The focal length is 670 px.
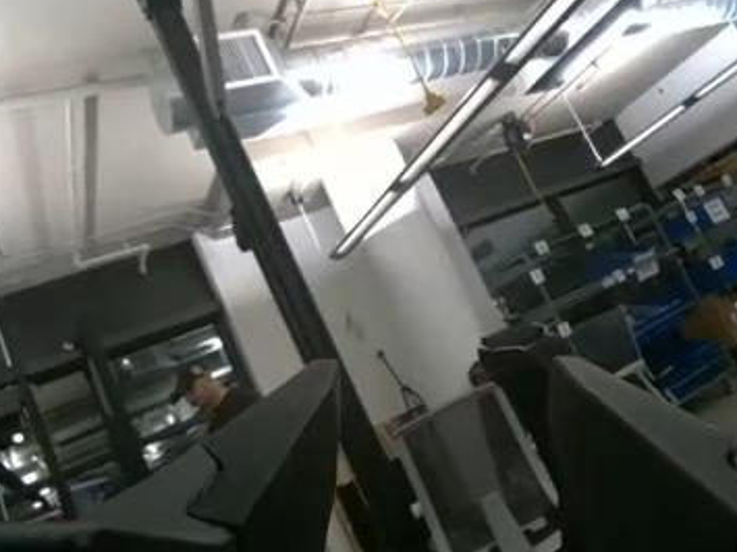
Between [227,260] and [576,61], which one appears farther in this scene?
[227,260]

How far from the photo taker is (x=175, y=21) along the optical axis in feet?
2.85

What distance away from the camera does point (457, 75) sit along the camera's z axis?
11.730 ft

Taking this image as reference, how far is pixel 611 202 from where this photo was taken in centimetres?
517.2

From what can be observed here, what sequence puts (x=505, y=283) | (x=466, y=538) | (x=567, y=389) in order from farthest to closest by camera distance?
(x=505, y=283), (x=466, y=538), (x=567, y=389)

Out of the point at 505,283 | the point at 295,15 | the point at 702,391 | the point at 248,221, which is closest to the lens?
the point at 248,221

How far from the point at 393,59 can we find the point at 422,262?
6.319ft

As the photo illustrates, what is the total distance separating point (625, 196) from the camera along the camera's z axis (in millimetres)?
5197

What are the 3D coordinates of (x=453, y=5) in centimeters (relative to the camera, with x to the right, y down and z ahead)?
(47.8, -150.9, 370.4)

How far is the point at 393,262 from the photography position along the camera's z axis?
5087 millimetres

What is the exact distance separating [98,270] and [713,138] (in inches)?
184.85

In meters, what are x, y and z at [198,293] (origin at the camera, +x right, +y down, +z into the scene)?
(-1.277, 0.131, 5.123)

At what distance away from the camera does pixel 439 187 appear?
17.097 ft

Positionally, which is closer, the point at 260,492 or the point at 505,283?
the point at 260,492

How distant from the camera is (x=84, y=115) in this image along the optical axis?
3.58 meters

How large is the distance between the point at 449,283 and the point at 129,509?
4970 millimetres

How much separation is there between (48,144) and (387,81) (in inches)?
73.84

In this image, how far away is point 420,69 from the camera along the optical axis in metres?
3.47

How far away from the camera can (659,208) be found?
4.91 metres

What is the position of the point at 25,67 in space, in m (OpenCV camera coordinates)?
(-1.579, -0.966, 3.132)

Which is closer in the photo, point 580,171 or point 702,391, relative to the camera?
point 702,391

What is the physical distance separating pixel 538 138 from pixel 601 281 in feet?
4.18

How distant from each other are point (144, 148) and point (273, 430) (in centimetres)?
425.7
